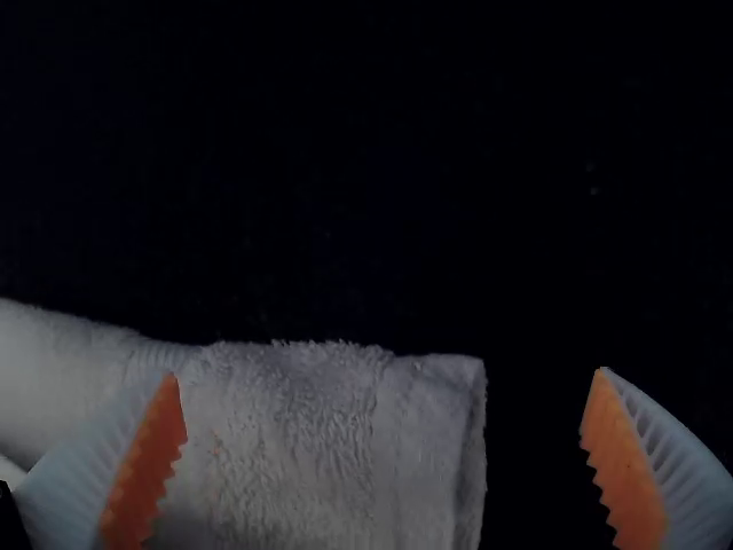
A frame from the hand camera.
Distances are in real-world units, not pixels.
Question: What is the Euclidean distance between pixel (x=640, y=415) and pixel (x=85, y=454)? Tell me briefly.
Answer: Just about 105 mm.

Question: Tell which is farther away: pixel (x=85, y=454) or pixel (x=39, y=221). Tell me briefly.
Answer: Pixel (x=39, y=221) is more distant.

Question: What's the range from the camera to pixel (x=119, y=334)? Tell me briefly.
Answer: Its depth is about 172 mm.

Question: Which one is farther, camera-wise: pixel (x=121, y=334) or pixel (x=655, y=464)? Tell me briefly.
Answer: Farther: pixel (x=121, y=334)

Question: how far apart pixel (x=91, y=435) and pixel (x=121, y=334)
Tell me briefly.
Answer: That's roughly 72 mm.

